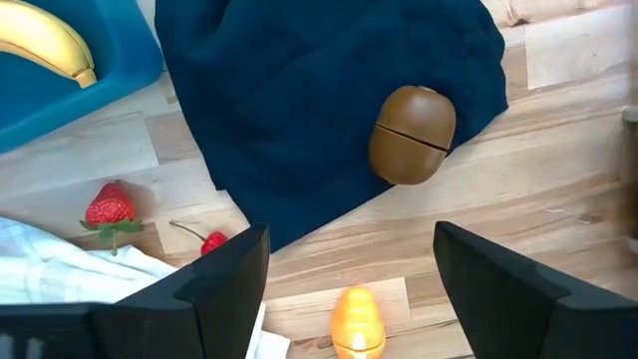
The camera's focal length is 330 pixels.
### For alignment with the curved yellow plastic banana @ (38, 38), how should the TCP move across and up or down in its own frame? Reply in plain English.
The in-plane displacement from the gripper axis to the curved yellow plastic banana @ (38, 38) amounts to 19.8 centimetres to the left and 6.8 centimetres up.

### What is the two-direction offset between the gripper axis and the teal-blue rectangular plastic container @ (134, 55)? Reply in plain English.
The gripper should go 12.6 centimetres to the left and 5.8 centimetres up.

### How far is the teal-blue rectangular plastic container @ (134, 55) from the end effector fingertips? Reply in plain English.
About 17.7 centimetres straight-line.

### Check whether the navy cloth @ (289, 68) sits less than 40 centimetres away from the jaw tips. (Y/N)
Y

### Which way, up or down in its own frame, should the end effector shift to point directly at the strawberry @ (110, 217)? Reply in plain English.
In the tool frame, pointing straight at the strawberry @ (110, 217) requires the gripper to move down.

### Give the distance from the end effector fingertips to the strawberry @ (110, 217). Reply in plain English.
21.0 centimetres from the fingertips.

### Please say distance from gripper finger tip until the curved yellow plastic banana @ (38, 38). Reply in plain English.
24.8 centimetres from the fingertips.

